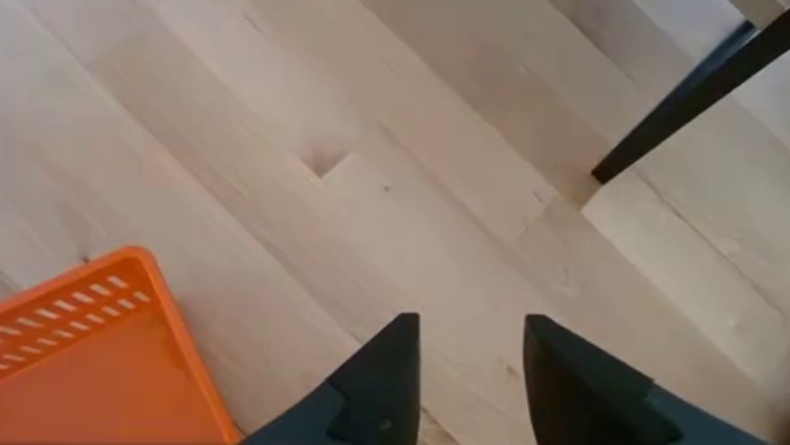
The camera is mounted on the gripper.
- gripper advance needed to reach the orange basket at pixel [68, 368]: 11.0 centimetres.
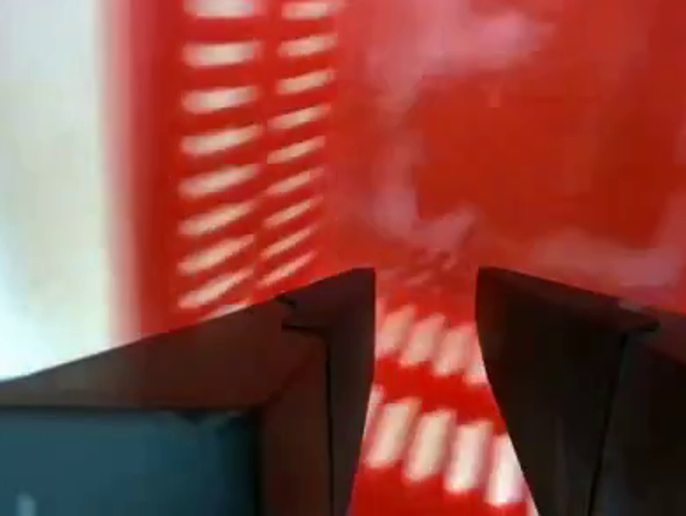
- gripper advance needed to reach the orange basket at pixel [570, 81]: 4.3 centimetres.
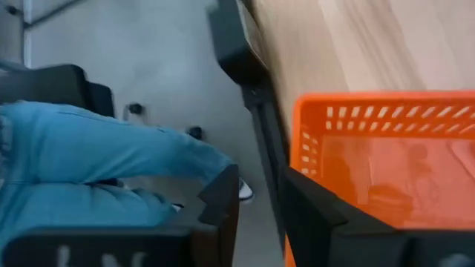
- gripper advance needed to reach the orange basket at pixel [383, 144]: 6.4 centimetres.
